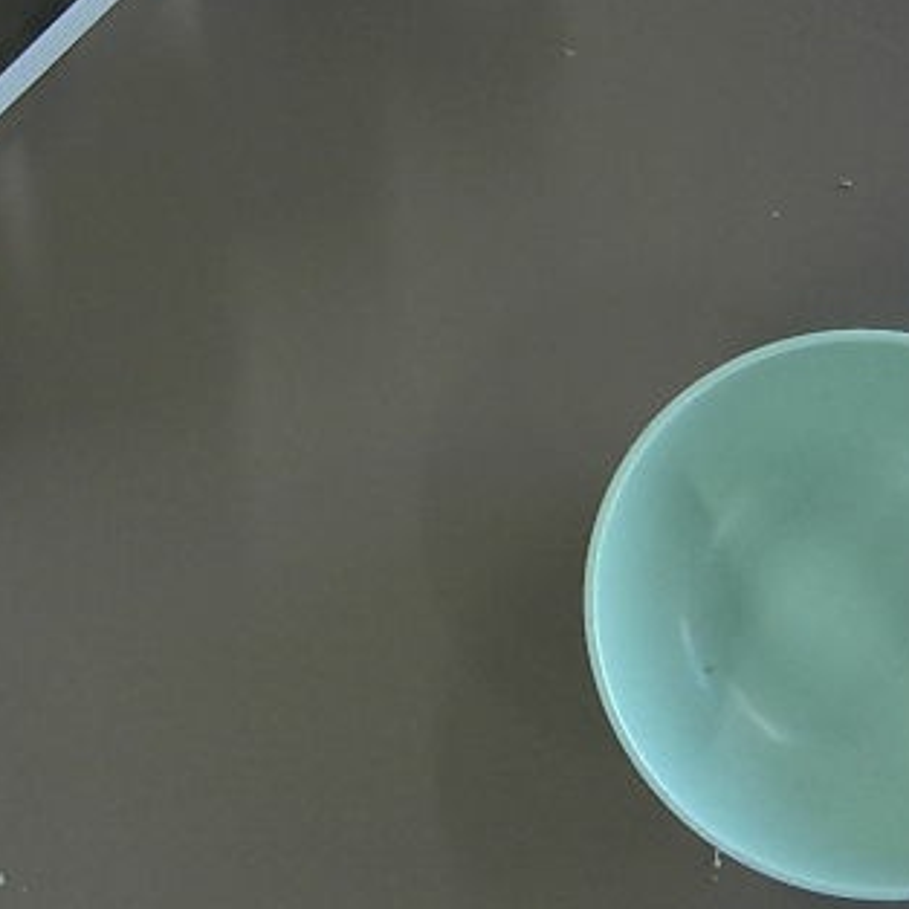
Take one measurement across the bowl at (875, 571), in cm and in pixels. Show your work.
Real size ≈ 13.7 cm
Edges: (874, 331), (874, 898)
Size in pixels = 898 − 331 = 567 px
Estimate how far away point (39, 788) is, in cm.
39.7
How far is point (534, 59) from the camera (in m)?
0.41
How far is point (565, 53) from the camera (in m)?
0.41
